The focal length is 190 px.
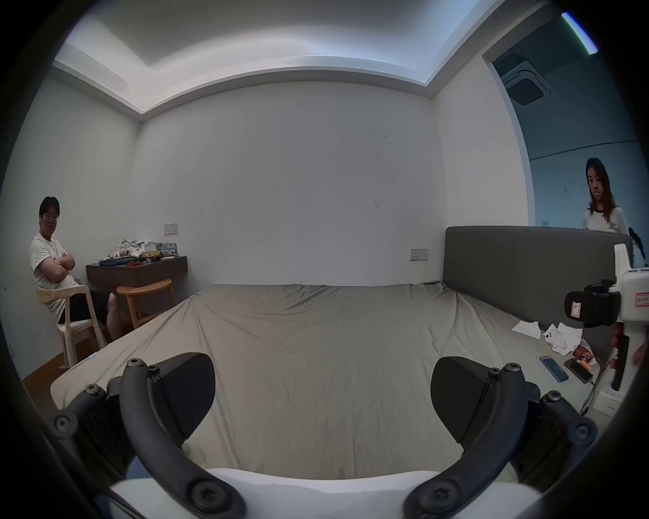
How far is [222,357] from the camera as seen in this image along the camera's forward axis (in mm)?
546

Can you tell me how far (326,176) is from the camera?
1383 millimetres

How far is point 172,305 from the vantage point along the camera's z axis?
1.086 meters

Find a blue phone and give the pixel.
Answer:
(554,368)

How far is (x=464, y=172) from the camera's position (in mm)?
1156

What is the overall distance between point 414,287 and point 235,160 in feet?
5.838

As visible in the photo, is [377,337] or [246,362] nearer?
[246,362]

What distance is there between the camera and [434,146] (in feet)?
4.510

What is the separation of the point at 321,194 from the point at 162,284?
1.335 meters

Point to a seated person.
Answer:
(48, 262)

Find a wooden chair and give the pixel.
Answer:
(145,289)

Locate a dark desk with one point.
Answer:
[137,271]

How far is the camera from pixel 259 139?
1312 mm

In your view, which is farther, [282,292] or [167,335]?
[282,292]

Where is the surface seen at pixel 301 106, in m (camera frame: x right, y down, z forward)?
(-0.201, -1.313, 1.288)

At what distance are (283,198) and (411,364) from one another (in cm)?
132.4

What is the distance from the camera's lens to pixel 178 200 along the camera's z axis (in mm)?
1335

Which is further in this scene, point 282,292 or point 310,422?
point 282,292

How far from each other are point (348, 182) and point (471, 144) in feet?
3.444

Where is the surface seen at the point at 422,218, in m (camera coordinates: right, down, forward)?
(0.815, -0.350, 1.459)

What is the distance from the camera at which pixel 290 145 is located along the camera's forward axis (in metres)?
1.335
